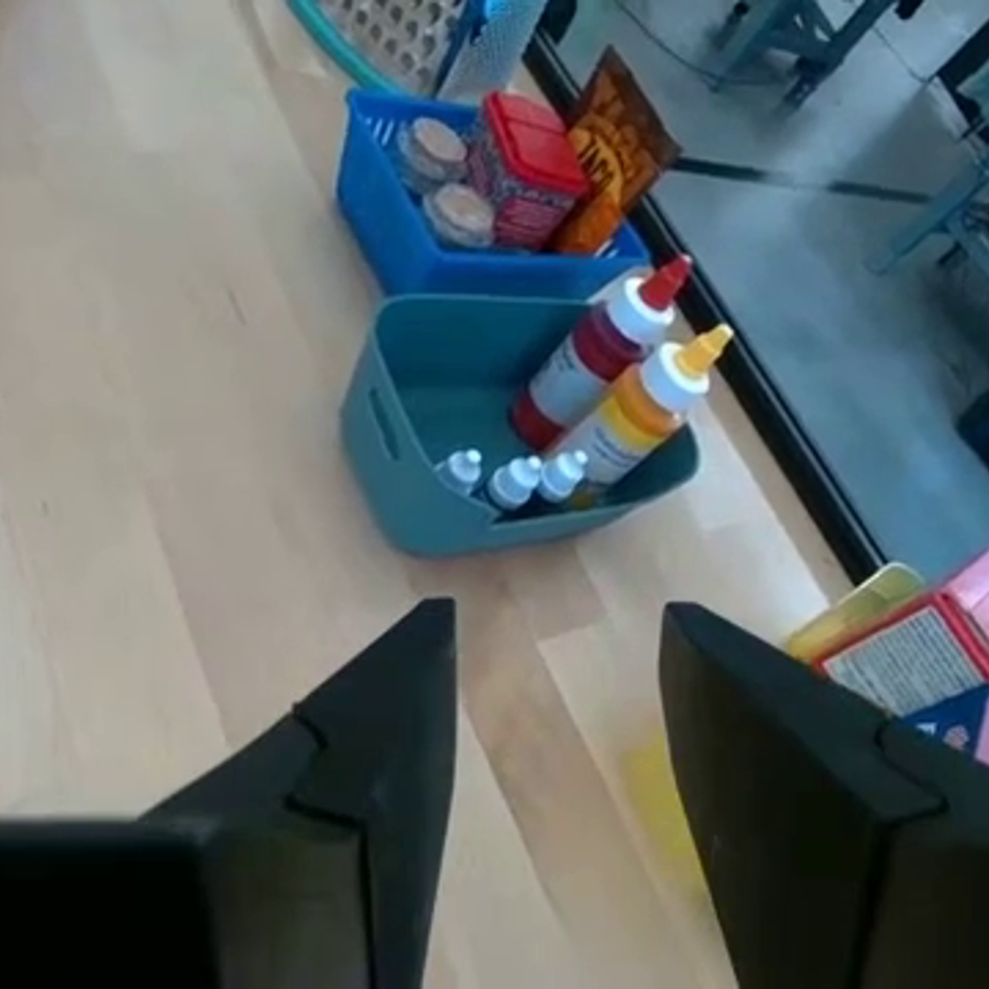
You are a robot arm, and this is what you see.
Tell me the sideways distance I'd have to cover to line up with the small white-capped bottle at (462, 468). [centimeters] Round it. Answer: Roughly 2 centimeters to the left.
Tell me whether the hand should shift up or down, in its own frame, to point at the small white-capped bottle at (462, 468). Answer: You'd move down.
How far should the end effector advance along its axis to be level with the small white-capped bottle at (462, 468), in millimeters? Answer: 243 millimeters from the fingertips.
